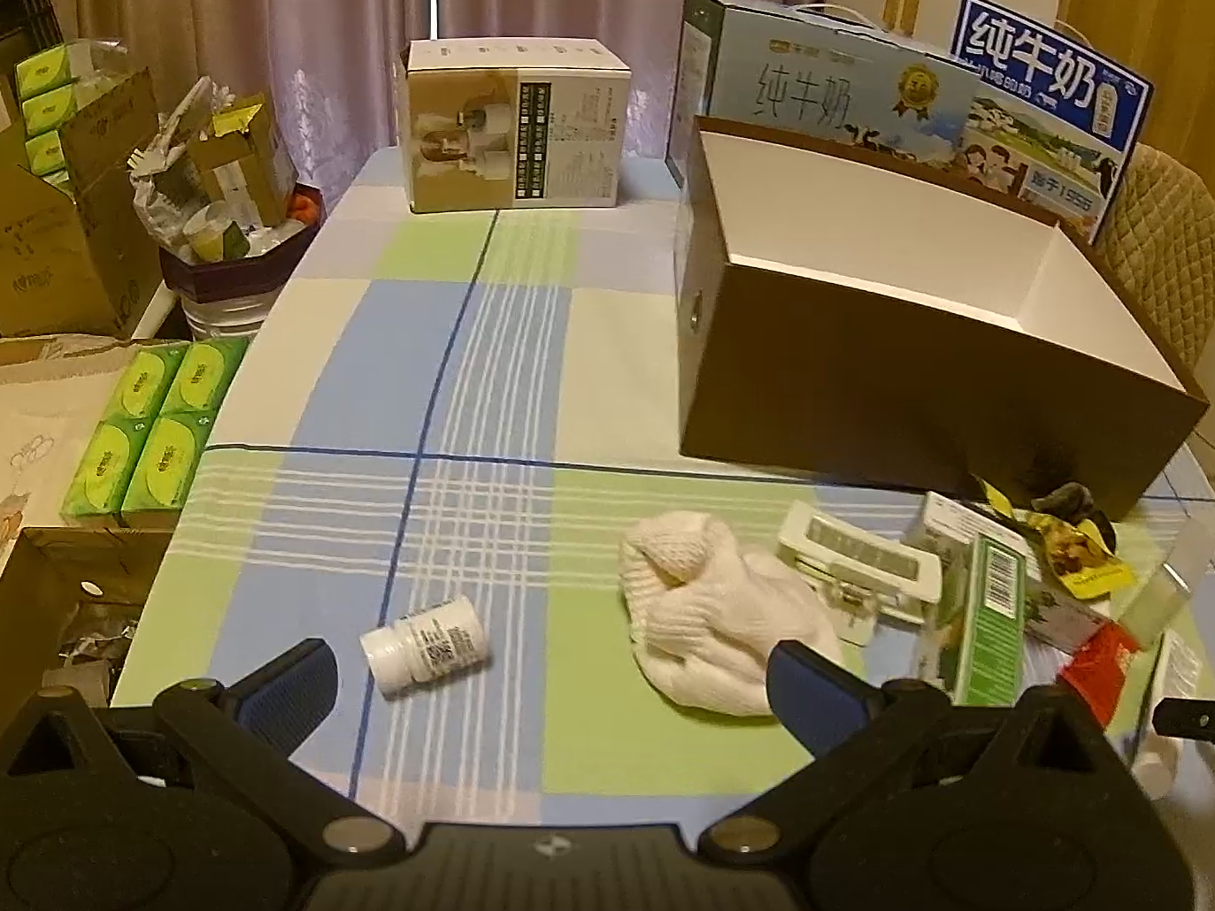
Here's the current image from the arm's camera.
**Which way should the brown box seen at <881, 321> slide to get closer to the centre of the photo, right or left?
a: left
b: right**
a

**To push the brown box seen at <881, 321> off the nearer of the photo's left and right edges, which side of it do I poke, left or right?
a: left
b: right**
a

